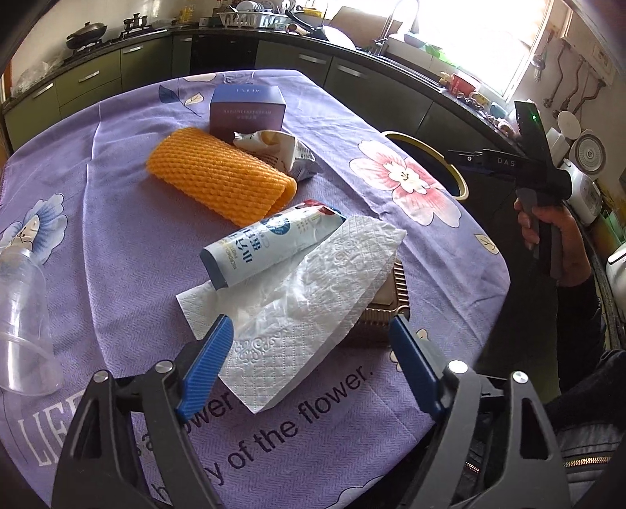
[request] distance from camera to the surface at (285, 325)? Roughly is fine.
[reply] 0.12 metres
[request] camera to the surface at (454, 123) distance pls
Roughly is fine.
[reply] 0.60 metres
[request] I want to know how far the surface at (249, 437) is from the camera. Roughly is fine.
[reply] 0.10 metres
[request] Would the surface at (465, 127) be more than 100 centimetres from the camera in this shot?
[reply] Nope
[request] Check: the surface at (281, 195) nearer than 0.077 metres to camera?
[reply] Nope
